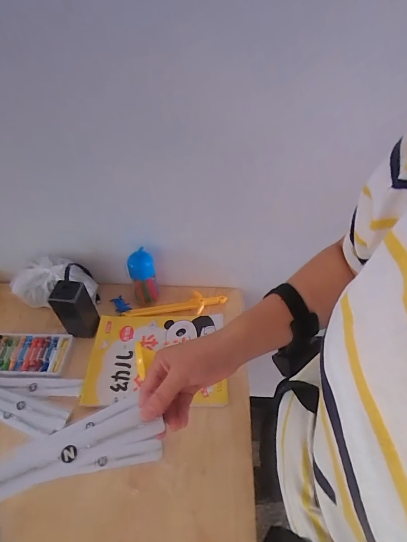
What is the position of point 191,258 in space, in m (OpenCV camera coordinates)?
(-0.026, -0.027, 0.695)

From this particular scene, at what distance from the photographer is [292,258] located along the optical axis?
0.623 m

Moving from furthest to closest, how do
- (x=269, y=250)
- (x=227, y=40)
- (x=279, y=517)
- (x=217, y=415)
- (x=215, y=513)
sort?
(x=279, y=517), (x=269, y=250), (x=217, y=415), (x=215, y=513), (x=227, y=40)

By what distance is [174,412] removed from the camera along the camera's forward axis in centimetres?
34.5

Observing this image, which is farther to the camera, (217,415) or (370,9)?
(217,415)

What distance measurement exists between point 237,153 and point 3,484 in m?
0.439

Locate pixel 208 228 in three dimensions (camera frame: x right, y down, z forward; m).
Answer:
(0.010, -0.083, 0.637)

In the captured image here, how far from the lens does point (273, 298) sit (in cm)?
39.3

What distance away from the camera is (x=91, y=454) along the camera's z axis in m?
0.306

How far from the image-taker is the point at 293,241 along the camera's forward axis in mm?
597

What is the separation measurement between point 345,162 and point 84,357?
22.72 inches

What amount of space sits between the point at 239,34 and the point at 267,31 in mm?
32

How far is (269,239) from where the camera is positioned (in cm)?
59.5

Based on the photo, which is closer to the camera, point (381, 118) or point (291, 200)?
point (381, 118)

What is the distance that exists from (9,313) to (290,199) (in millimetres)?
662

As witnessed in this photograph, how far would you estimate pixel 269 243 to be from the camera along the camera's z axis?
0.601m

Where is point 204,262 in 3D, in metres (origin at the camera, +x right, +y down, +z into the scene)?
(0.002, -0.018, 0.698)

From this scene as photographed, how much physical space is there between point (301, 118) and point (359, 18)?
0.362ft

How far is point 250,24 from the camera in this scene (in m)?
0.237

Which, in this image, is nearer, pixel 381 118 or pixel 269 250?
pixel 381 118

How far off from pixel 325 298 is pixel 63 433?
46.2 centimetres

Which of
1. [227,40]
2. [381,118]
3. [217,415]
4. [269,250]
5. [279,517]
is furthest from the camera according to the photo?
[279,517]

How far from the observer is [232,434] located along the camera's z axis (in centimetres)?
54.1
